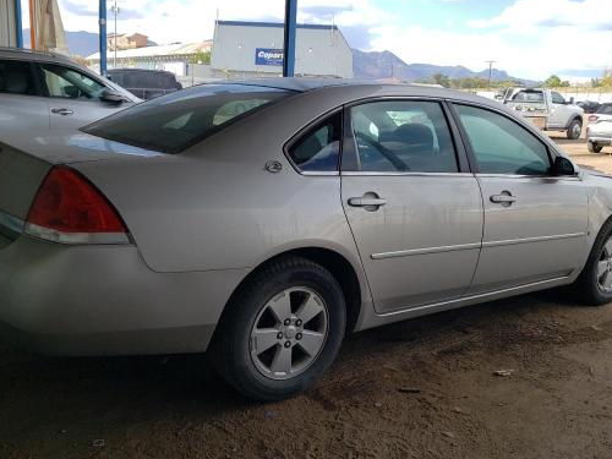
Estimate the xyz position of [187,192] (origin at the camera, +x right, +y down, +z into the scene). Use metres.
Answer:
(-0.48, -0.15, 2.77)

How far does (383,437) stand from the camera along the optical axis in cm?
296

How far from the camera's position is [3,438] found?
9.04 feet

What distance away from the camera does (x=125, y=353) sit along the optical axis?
2.76 m

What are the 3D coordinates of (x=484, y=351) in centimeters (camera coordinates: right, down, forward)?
(105, 72, 401)

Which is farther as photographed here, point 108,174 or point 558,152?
point 558,152

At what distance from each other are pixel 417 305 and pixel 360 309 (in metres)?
0.44

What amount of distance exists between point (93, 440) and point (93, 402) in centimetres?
35

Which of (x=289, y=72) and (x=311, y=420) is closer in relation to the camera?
(x=311, y=420)

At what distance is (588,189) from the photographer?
4521mm

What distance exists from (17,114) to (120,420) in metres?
5.86

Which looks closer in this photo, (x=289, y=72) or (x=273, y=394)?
(x=273, y=394)

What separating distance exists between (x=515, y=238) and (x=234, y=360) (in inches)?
76.8

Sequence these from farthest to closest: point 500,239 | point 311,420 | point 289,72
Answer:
1. point 289,72
2. point 500,239
3. point 311,420

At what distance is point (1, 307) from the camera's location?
2.68 m

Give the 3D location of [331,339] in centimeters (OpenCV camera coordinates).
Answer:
(12, 53, 328)

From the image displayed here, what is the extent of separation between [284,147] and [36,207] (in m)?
1.09

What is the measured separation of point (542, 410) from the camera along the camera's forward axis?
3.29 meters

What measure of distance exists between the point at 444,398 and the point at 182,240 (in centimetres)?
157

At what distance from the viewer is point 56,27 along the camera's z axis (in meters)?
17.2

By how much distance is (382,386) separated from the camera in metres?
3.48

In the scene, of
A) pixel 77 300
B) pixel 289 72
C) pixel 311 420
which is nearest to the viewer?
pixel 77 300

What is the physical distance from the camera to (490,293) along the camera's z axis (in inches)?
160
